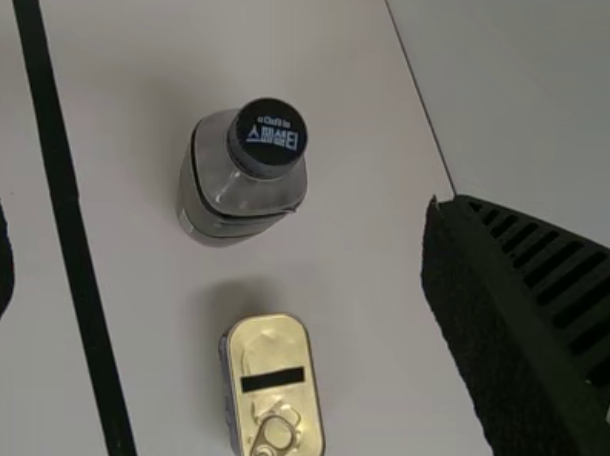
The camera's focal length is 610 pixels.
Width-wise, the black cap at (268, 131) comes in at 1.6 inches.
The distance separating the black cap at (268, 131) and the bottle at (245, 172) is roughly 1.0 inches.
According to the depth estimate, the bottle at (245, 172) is 12.5 inches from the camera.
